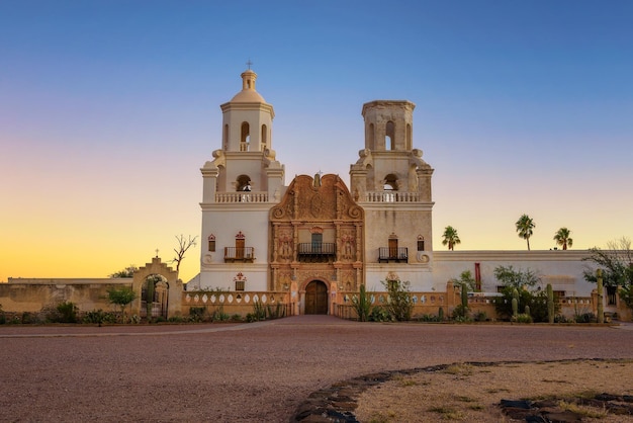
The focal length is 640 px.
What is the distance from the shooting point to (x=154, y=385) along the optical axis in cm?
948

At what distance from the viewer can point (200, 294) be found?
3359cm

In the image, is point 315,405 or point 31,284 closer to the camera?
point 315,405

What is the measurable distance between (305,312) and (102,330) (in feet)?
59.9

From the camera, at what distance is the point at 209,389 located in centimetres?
909

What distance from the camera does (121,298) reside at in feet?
101

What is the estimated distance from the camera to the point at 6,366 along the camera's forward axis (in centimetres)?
1191

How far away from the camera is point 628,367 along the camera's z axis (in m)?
11.1

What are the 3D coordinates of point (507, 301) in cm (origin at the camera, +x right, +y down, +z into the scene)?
(963, 452, 3238)

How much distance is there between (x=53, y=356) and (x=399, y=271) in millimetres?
29959

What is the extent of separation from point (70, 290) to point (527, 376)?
97.5 feet

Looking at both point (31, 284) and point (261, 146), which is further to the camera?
point (261, 146)

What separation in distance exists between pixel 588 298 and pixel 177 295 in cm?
2225

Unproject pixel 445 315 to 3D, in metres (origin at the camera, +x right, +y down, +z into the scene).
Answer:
(6.85, 5.51, 34.06)

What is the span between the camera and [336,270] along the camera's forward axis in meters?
41.5

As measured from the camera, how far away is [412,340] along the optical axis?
59.9 ft

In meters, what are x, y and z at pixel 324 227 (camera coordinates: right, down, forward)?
(0.50, 1.04, 42.50)

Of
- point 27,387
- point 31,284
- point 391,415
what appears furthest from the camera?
point 31,284

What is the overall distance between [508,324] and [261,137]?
2374cm

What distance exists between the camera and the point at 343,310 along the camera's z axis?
33438mm

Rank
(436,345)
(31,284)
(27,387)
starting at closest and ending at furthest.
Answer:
(27,387) → (436,345) → (31,284)

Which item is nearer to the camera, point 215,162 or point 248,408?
point 248,408

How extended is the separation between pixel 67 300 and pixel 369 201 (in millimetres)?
19622
